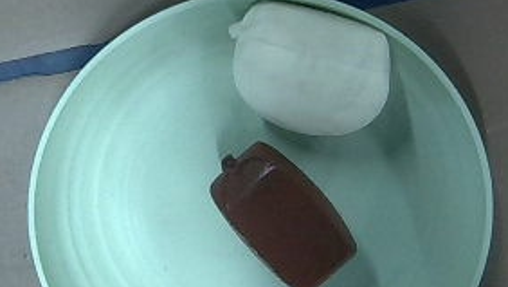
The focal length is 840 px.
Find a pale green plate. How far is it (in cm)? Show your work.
Pixel: (148, 278)
Edges: (31, 209), (490, 209)
Span in the image = 490 - 31 = 459 px
Actual span ≈ 19.7 cm
Depth = focal length * actual span / span in the image = 840 * 19.7 / 459 = 36.1 cm
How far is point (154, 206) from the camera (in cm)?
38.2
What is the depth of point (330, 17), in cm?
33.9
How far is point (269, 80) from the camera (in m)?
0.329
